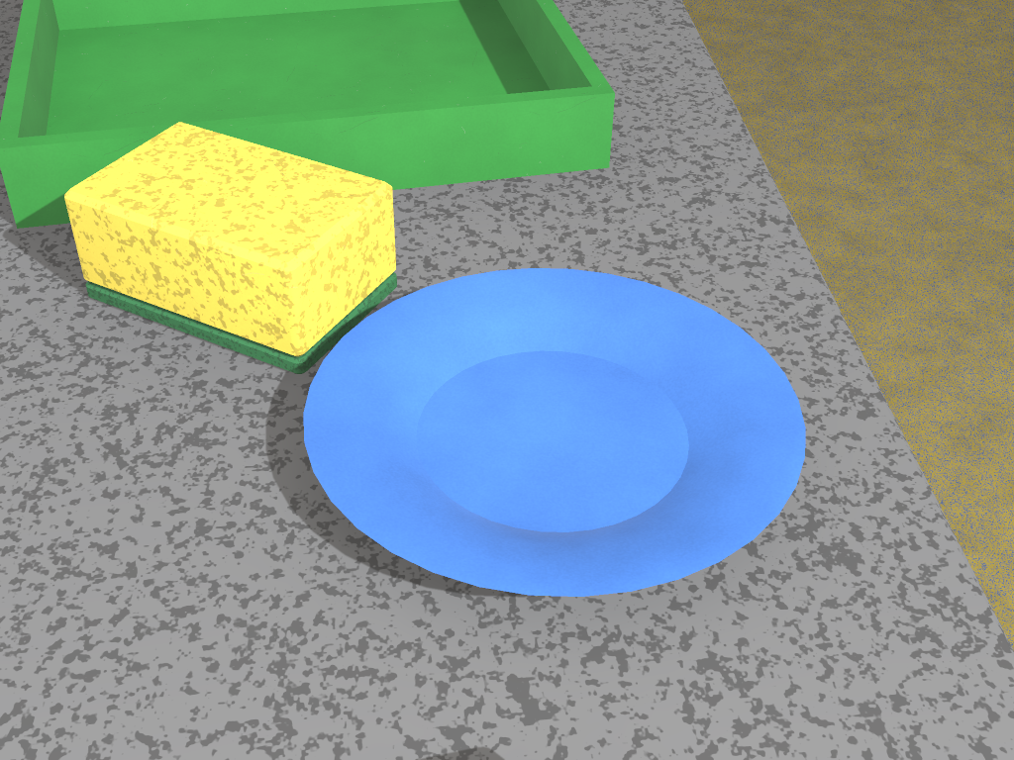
Q1. Range to the plate at pixel (555, 431), in mm? Return JSON.
A1. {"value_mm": 351}

Q2. Range to the sponge at pixel (237, 243), in mm? Return JSON.
A2. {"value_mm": 358}

Q3. Range to the point at (493, 581), in mm? Return JSON.
A3. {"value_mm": 292}

Q4. Range to the point at (368, 346), in mm? Return JSON.
A4. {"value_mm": 366}

Q5. Range to the point at (691, 699), in mm? Return JSON.
A5. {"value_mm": 284}

Q6. Range to the point at (639, 390), in mm? Return JSON.
A6. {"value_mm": 366}

